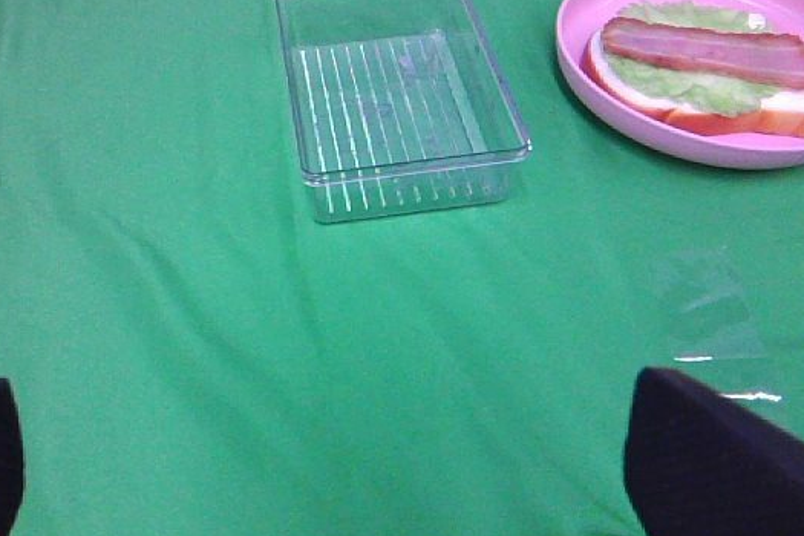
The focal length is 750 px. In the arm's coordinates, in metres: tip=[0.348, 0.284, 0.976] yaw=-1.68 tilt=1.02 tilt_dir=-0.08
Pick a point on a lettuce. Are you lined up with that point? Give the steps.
Lettuce: pixel (709, 92)
Where the gripper would land if lowered vertically: below the image
Gap right in the image ≈ 0.239 m
Gap up in the image ≈ 0.309 m
Image right, in the arm's axes = (cos(yaw), sin(yaw)) = (cos(-1.68), sin(-1.68)) = (-0.109, -0.994)
Image up, in the arm's axes = (-sin(yaw), cos(yaw)) = (0.994, -0.109)
Move = gap right * image right + gap up * image up = 0.239 * (-0.109, -0.994) + 0.309 * (0.994, -0.109) = (0.281, -0.271) m
Target = tip + move = (0.348, 0.284) + (0.281, -0.271) = (0.629, 0.013) m
Length of the move = sqrt(0.281^2 + (-0.271)^2) = 0.390 m
Lined up (within 0.02 m)? 0.390 >= 0.02, so no
